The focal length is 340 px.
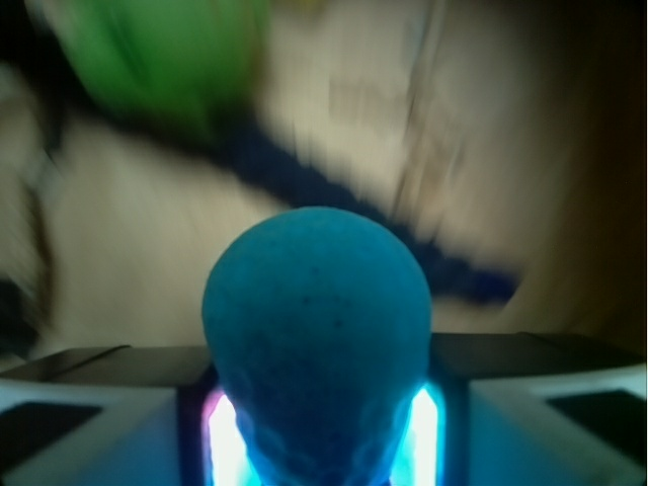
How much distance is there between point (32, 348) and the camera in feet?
0.337

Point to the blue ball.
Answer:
(315, 334)

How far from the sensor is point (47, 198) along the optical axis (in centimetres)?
10.4

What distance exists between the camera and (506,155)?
0.110m

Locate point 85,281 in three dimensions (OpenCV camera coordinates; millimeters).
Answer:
(-72, 11, 105)

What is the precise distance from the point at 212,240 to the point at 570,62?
0.140m

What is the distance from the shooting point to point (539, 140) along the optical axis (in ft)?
0.360

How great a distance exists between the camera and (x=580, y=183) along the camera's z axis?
0.108m

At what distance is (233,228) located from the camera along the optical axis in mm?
110

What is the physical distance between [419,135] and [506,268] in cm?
5.4

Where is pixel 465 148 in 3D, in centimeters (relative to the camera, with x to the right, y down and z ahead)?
(5.3, -3.4, 11.1)

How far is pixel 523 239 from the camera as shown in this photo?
111 millimetres

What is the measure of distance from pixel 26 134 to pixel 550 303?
0.613 feet

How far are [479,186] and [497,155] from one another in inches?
0.50

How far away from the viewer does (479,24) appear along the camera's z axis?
0.109 metres
